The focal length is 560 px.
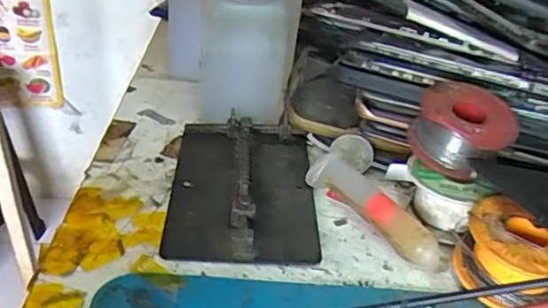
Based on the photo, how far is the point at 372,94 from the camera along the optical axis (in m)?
0.35

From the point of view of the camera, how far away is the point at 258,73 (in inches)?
14.00

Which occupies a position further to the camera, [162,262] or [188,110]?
[188,110]

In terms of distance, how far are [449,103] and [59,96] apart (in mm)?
1438

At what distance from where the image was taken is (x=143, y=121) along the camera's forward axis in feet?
1.23

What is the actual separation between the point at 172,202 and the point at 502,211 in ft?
0.56

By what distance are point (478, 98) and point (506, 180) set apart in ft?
0.16

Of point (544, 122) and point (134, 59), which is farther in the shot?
point (134, 59)

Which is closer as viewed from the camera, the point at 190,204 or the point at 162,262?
the point at 162,262

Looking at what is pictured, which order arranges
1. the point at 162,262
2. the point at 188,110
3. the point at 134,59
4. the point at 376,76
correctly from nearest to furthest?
the point at 162,262 → the point at 376,76 → the point at 188,110 → the point at 134,59

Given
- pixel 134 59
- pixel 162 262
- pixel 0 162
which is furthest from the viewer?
pixel 134 59

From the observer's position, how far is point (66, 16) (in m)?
1.45

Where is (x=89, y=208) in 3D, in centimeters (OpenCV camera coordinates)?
(-9.7, 2.9, 29.5)

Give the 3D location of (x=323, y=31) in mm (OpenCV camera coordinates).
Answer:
(39, -97, 444)

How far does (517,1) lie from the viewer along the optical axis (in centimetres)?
34.1

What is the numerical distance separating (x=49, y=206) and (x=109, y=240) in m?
1.58

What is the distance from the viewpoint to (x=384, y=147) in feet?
1.18

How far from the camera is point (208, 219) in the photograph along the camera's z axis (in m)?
0.30

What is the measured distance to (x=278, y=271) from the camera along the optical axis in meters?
0.27

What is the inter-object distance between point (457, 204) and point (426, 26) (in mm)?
132

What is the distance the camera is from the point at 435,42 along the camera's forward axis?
372 millimetres

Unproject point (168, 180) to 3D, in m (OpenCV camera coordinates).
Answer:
(-0.061, 0.015, 0.323)

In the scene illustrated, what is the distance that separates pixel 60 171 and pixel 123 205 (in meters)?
1.47
